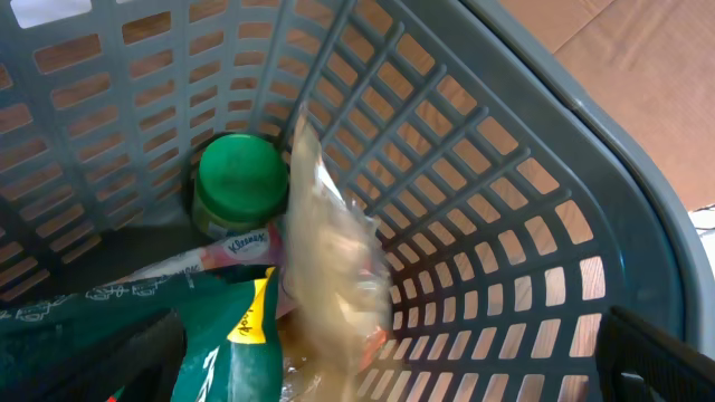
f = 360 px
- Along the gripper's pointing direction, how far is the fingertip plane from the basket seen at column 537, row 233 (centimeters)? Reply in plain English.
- 13 cm ahead.
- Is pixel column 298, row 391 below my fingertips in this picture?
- Yes.
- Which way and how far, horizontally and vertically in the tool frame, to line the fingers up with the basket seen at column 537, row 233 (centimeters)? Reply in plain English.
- Move the gripper 11 cm right and 5 cm down.
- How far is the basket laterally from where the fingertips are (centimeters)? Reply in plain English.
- Looks like 11 cm right.
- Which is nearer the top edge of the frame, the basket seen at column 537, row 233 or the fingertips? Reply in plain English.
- The basket seen at column 537, row 233 is nearer the top of the frame than the fingertips.
